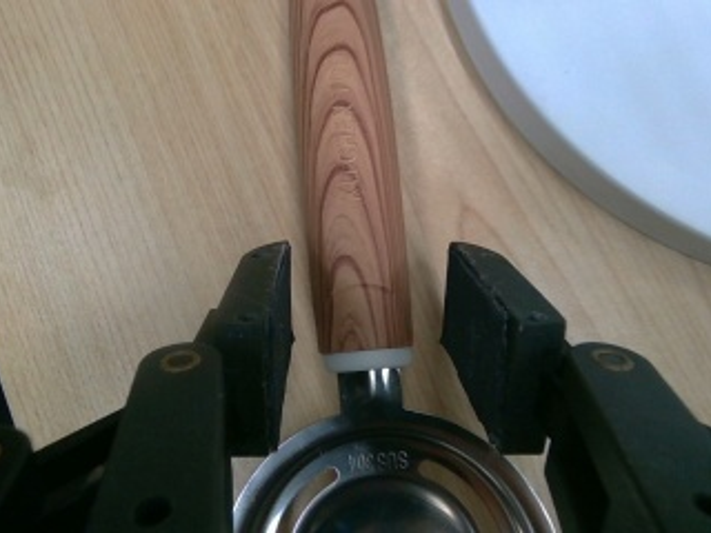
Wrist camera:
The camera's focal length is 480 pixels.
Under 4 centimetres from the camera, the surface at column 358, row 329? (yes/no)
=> No
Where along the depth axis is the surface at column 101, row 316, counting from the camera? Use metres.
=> Approx. 0.122 metres
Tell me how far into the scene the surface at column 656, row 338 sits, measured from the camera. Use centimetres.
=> Approx. 11.9 centimetres
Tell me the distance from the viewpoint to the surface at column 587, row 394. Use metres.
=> Approx. 0.063 metres
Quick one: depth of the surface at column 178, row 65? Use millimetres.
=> Approx. 129 millimetres
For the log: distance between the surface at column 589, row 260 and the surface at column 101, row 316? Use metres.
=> Approx. 0.124 metres
